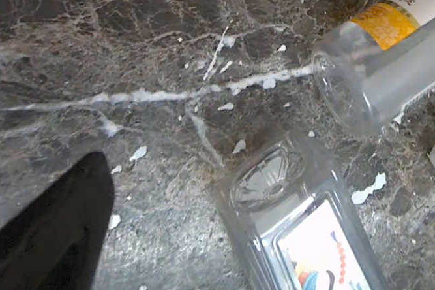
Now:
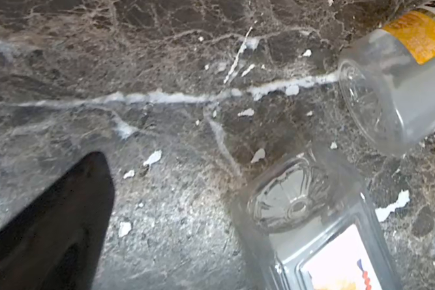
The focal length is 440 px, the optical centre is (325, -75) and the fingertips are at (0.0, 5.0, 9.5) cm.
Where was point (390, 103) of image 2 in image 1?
[358, 89]
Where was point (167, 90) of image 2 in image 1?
[149, 89]
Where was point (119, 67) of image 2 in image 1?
[102, 70]
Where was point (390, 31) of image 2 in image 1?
[358, 22]
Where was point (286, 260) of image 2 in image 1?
[264, 234]
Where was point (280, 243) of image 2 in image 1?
[259, 220]
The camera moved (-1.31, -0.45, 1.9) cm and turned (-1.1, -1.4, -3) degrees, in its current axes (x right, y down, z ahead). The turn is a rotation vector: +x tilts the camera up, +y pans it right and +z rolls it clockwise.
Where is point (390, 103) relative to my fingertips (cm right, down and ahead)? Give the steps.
In image 1: (358, 89)
Lens distortion: small
Without the rotation = (358, 89) rotated by (1.1, 1.4, 3) degrees = (360, 82)
Parallax in x = 360 - 390 = -30 px
Pixels from centre = 360 - 325 = 35 px
Depth = (focal length * move right - pixels from centre * move ahead) / parallax = (440 * (-1.31) - 35 * 1.9) / (-30) = (-576.4 - 66.5) / (-30) = -642.9 / (-30) = 21.4 cm
Right of the camera ~ 3.2 cm
Down from the camera ~ 8.1 cm
From the fingertips = (right, down, depth) - fingertips = (3.2, 8.1, 21.4) - (0.0, 5.0, 9.5) = (3.2, 3.1, 11.9) cm
Would closing now pinch that exact spot? no
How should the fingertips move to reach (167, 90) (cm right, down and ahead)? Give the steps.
In image 1: (149, 89)
Lens distortion: small
Without the rotation = (149, 89) rotated by (1.1, 1.4, 3) degrees = (155, 69)
Parallax in y = 69 - 90 = -21 px
Pixels from centre = 69 - (-75) = 144 px
Depth = (focal length * move down - pixels from centre * move ahead) / parallax = (440 * (-0.45) - 144 * 1.9) / (-21) = (-198 - 273.6) / (-21) = -471.6 / (-21) = 22.5 cm
Right of the camera ~ -8.1 cm
Down from the camera ~ 7.9 cm
From the fingertips = (right, down, depth) - fingertips = (-8.1, 7.9, 22.5) - (0.0, 5.0, 9.5) = (-8.1, 2.9, 13.0) cm
Would closing now pinch that exact spot? no
